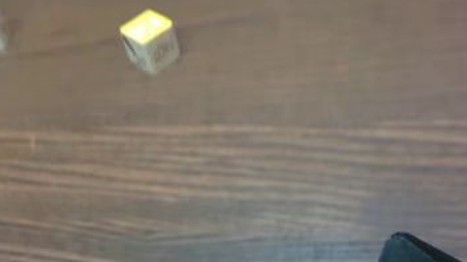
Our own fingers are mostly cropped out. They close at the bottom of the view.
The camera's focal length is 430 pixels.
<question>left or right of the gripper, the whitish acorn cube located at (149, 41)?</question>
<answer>Hmm, left.</answer>
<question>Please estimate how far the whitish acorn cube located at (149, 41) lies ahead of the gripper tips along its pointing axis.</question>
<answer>Estimated 8.5 inches.</answer>
